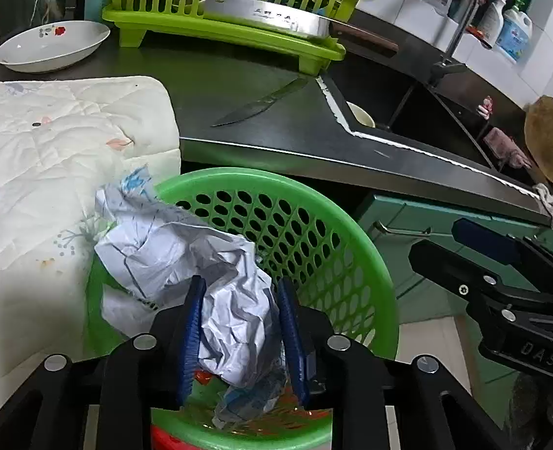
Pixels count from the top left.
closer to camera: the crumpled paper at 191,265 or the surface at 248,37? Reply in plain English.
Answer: Weighing the crumpled paper at 191,265 against the surface at 248,37 for camera distance, the nearer is the crumpled paper at 191,265.
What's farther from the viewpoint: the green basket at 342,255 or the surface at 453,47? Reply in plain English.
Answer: Depth comparison of the green basket at 342,255 and the surface at 453,47: the farther is the surface at 453,47.
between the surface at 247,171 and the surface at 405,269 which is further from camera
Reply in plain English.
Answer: Comparing the surface at 247,171 with the surface at 405,269, the object at greater depth is the surface at 405,269.
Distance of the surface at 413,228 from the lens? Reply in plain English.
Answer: The surface at 413,228 appears at a camera distance of 47.1 cm.
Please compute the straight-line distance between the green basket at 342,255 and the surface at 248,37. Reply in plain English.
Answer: distance from the green basket at 342,255 to the surface at 248,37 is roughly 32.9 cm
